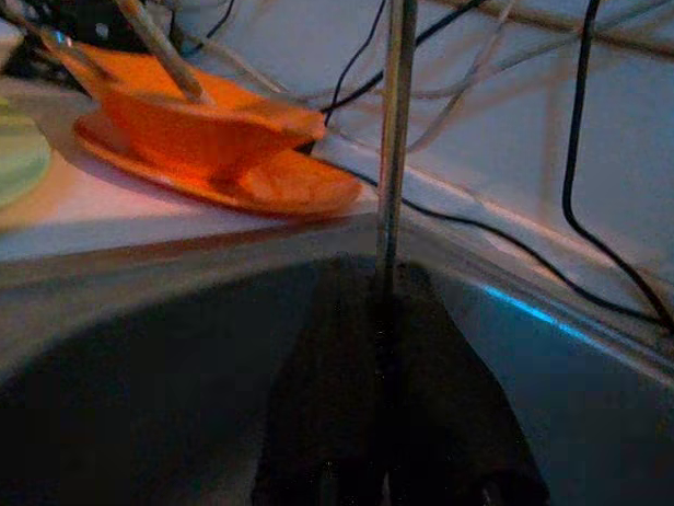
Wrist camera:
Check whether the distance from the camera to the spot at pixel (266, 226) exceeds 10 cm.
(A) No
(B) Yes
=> (B) Yes
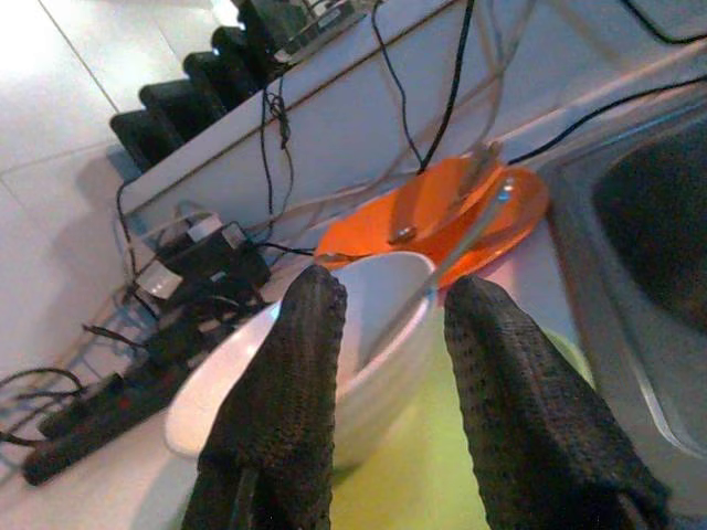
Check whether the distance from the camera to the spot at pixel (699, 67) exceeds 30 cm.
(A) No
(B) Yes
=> (B) Yes
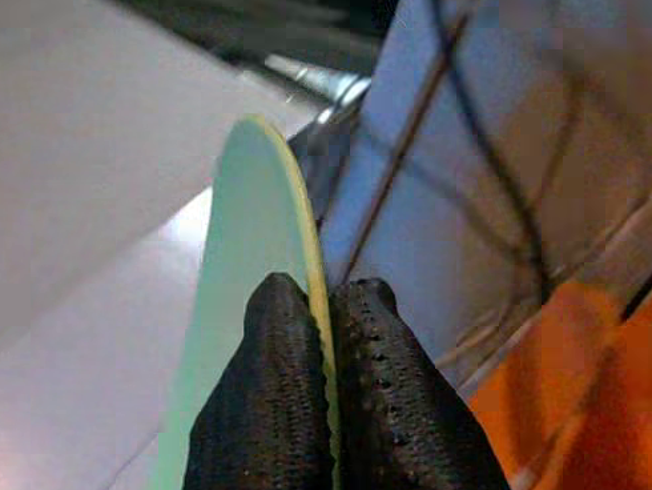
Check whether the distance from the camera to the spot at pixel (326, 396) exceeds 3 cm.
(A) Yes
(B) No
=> (A) Yes
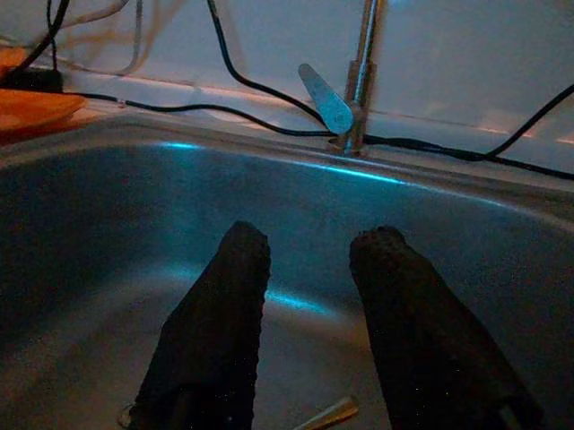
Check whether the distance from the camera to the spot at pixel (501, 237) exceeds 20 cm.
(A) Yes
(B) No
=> (A) Yes
